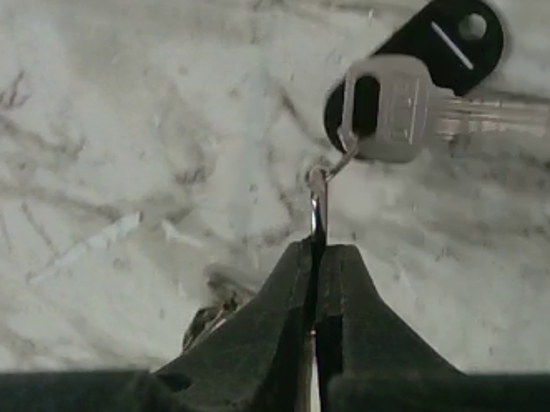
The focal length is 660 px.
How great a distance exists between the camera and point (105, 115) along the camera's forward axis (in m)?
0.230

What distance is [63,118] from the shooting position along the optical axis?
0.242 metres

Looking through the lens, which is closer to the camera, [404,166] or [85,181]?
[404,166]

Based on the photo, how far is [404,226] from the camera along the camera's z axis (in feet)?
0.615

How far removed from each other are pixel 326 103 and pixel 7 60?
129mm

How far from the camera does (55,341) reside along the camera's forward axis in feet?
1.066

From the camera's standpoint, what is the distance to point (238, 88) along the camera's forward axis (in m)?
0.194

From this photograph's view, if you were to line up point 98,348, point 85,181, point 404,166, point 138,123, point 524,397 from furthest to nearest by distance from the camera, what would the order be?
point 98,348 → point 85,181 → point 138,123 → point 404,166 → point 524,397

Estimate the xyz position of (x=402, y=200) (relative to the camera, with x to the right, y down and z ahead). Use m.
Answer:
(0.036, -0.002, 0.183)

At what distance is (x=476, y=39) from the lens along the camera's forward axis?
146 millimetres

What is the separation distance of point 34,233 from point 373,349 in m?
0.233

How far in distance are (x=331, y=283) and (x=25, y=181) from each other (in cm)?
19.4

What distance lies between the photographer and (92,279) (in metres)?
0.283

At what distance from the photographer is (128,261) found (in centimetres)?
26.4

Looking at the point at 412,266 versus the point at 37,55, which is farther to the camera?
the point at 37,55

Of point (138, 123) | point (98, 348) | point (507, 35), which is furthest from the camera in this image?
point (98, 348)

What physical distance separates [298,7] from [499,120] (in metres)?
0.060

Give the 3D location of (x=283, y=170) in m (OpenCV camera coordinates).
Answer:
(0.003, -0.011, 0.201)

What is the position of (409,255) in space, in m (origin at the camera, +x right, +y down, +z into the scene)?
(0.040, 0.014, 0.191)

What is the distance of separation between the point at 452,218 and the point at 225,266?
9.0 centimetres

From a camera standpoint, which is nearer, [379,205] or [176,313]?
[379,205]

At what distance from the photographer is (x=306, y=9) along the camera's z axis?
17.0 centimetres
